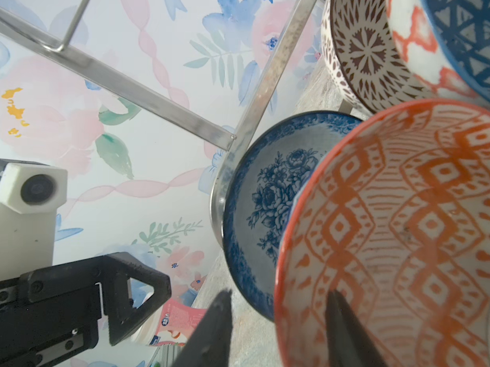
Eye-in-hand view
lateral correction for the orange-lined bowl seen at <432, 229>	Right
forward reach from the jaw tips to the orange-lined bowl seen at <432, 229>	42 mm
